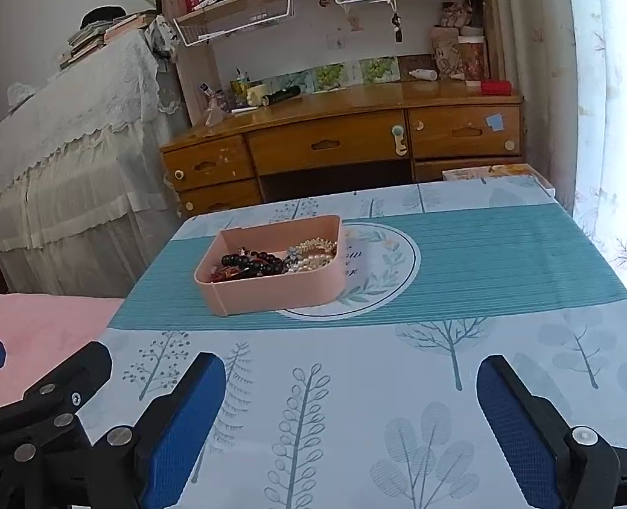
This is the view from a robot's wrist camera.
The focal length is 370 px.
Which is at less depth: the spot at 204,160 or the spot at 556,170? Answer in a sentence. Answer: Out of the spot at 204,160 and the spot at 556,170, closest to the camera is the spot at 556,170.
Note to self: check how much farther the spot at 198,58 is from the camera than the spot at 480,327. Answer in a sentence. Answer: The extra depth of the spot at 198,58 over the spot at 480,327 is 126cm.
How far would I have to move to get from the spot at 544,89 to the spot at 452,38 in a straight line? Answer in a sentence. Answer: Between the spot at 544,89 and the spot at 452,38, the distance is 56cm.
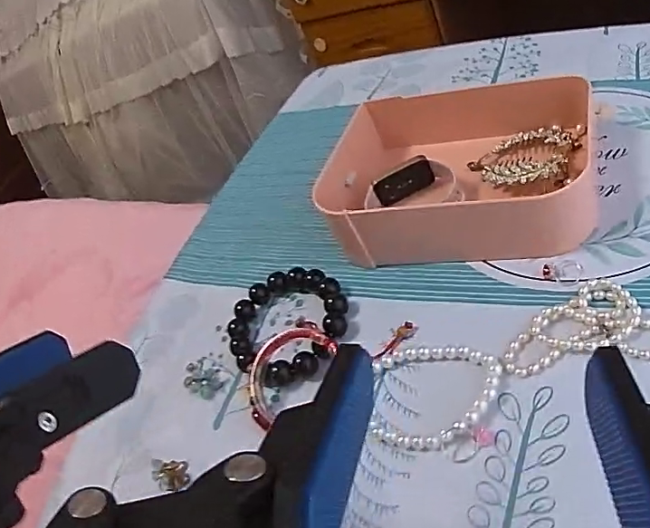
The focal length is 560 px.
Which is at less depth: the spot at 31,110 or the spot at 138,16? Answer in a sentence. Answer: Out of the spot at 31,110 and the spot at 138,16, closest to the camera is the spot at 138,16.
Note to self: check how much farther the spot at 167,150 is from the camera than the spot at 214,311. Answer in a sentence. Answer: The extra depth of the spot at 167,150 over the spot at 214,311 is 141cm.
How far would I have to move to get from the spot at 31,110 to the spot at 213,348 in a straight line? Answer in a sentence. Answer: Between the spot at 31,110 and the spot at 213,348, the distance is 231cm.
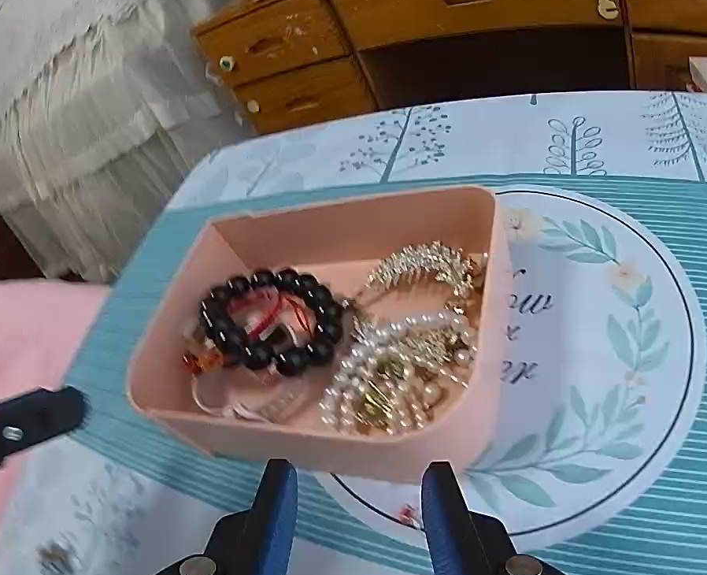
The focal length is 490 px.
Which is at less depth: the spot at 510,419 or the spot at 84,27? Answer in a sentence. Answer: Out of the spot at 510,419 and the spot at 84,27, closest to the camera is the spot at 510,419.
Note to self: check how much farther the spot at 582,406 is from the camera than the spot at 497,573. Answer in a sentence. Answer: The extra depth of the spot at 582,406 over the spot at 497,573 is 14cm.
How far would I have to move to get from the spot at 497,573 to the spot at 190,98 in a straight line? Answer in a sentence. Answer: Between the spot at 497,573 and the spot at 190,98, the distance is 143cm.
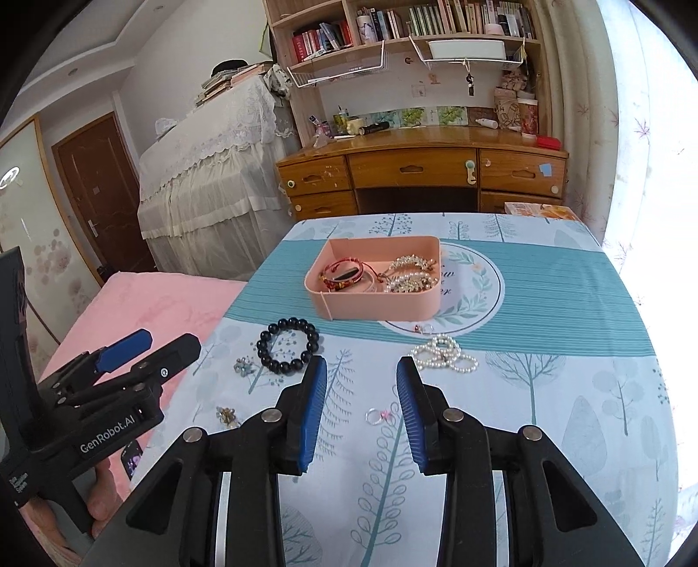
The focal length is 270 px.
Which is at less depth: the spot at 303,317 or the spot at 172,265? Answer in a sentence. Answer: Out of the spot at 303,317 and the spot at 172,265, closest to the camera is the spot at 303,317.
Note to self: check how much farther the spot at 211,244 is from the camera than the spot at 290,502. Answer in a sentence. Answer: The extra depth of the spot at 211,244 over the spot at 290,502 is 144cm.
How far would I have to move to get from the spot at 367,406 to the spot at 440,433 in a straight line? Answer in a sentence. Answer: Between the spot at 367,406 and the spot at 440,433, the distance is 25cm.
